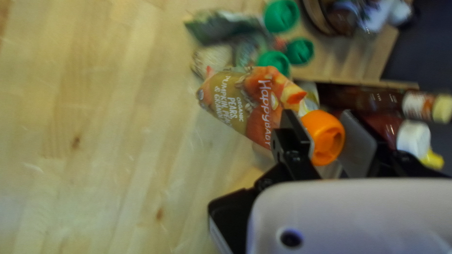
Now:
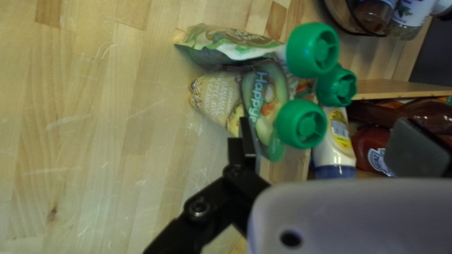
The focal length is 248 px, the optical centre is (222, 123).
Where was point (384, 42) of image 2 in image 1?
[356, 46]
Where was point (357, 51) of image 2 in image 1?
[331, 51]
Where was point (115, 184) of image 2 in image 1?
[127, 128]
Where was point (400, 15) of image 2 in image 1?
[362, 20]
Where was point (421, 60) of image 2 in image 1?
[393, 71]
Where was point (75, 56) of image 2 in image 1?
[110, 20]
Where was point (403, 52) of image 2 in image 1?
[372, 58]
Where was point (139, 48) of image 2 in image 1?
[156, 21]
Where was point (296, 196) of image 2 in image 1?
on the gripper
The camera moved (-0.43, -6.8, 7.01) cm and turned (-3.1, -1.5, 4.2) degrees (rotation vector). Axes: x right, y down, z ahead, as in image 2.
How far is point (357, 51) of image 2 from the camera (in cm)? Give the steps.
Match in image 1: (331, 51)
Lens distortion: small
Without the rotation = (331, 51) rotated by (3.1, 1.5, -4.2) degrees = (335, 27)
Parallax in y = 27 − 51 = -24 px
Pixels from centre = 27 − 123 = -96 px
Depth = (focal length × move down − pixels from centre × move ahead) ÷ parallax = (248 × (-6.8) − (-96) × 7.01) ÷ (-24) = (-1686.4 − (-672.96)) ÷ (-24) = -1013.44 ÷ (-24) = 42.2 cm
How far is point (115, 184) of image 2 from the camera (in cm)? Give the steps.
Match in image 1: (127, 128)
Lens distortion: small
Without the rotation = (127, 128) rotated by (3.1, 1.5, -4.2) degrees = (135, 121)
Parallax in y = 121 − 184 = -63 px
Pixels from centre = 121 − 123 = -2 px
Depth = (focal length × move down − pixels from centre × move ahead) ÷ parallax = (248 × (-6.8) − (-2) × 7.01) ÷ (-63) = (-1686.4 − (-14.02)) ÷ (-63) = -1672.38 ÷ (-63) = 26.5 cm
